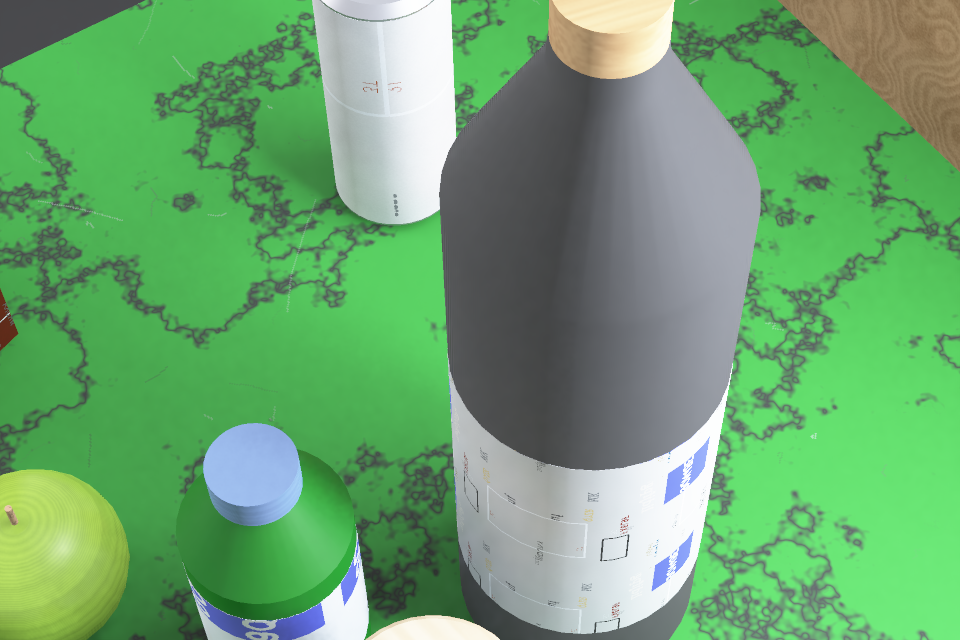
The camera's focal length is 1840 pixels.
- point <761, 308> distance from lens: 30.0 inches
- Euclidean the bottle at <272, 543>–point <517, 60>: 13.0 inches
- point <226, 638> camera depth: 24.6 inches
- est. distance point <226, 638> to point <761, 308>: 10.6 inches
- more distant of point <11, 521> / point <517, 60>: point <517, 60>
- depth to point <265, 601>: 23.3 inches
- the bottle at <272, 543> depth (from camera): 23.0 inches
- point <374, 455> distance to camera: 28.6 inches
